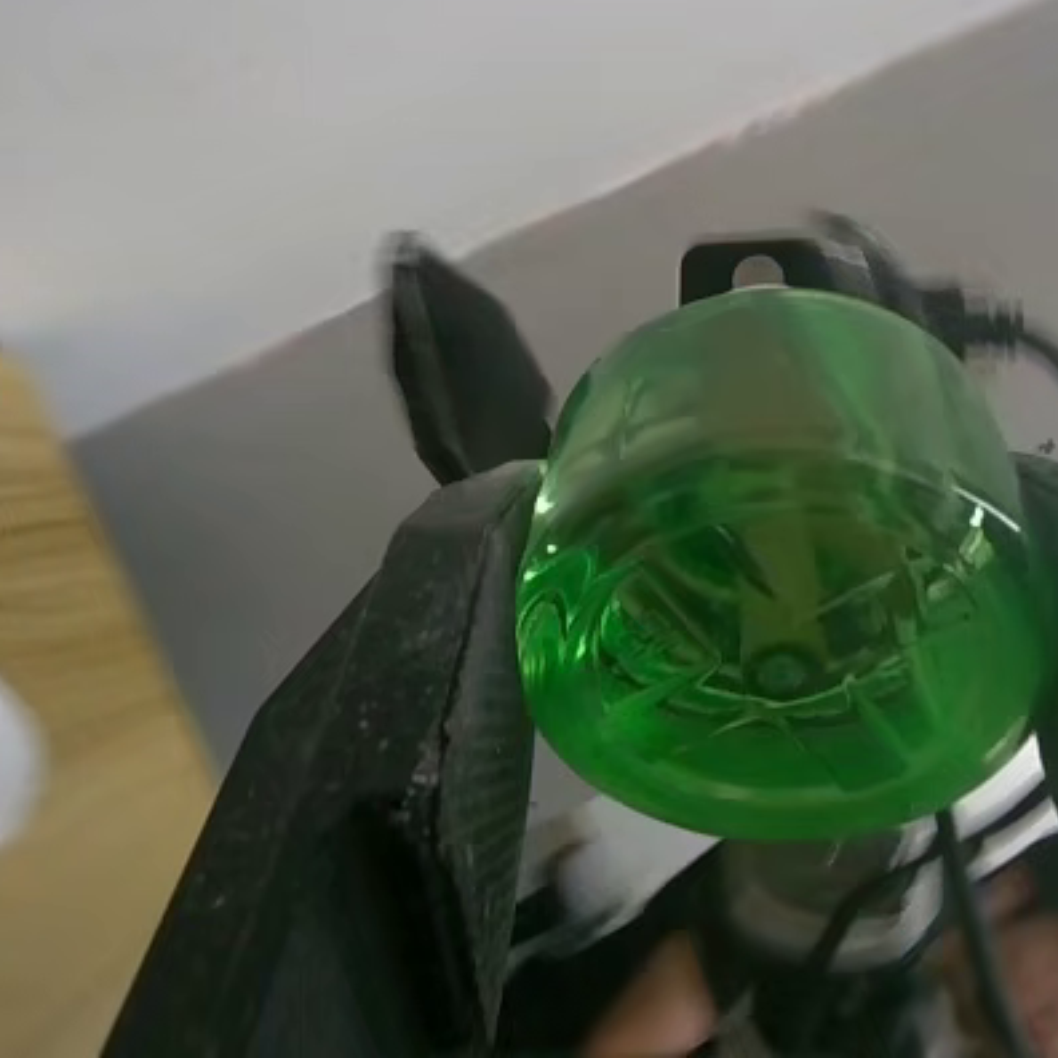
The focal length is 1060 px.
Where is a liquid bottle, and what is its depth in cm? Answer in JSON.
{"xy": [765, 549], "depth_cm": 7.9}
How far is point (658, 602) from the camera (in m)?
0.082
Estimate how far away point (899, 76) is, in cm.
71.4
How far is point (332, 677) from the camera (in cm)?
6.7
